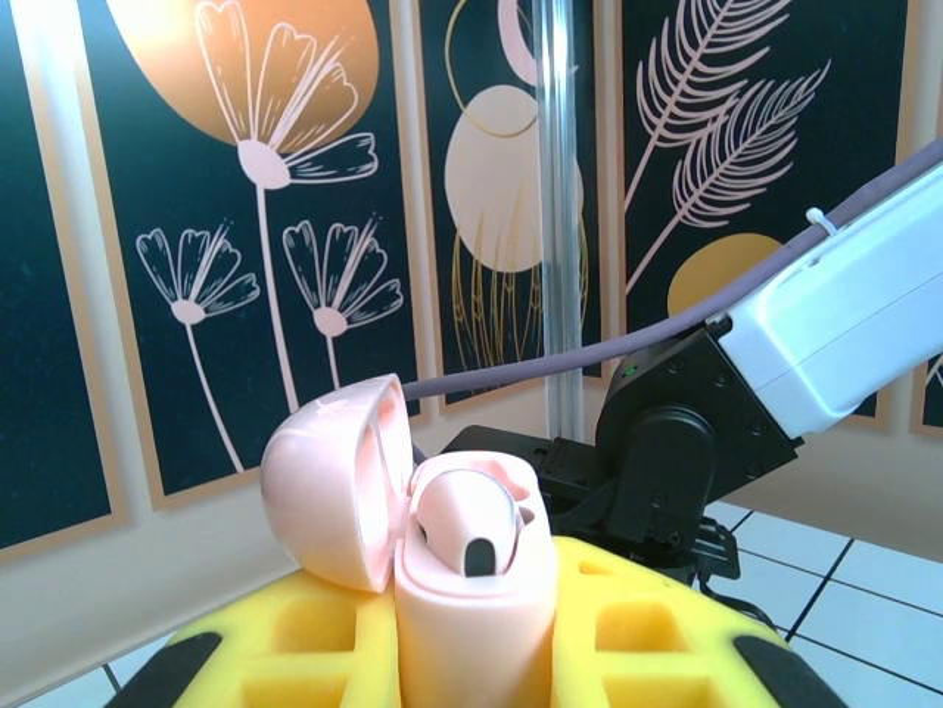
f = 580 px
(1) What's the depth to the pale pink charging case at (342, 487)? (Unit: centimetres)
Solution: 6.8
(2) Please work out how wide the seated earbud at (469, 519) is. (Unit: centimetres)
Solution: 1.3
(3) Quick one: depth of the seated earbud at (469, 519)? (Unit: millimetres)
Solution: 69
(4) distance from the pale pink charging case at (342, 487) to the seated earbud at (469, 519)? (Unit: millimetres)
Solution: 15
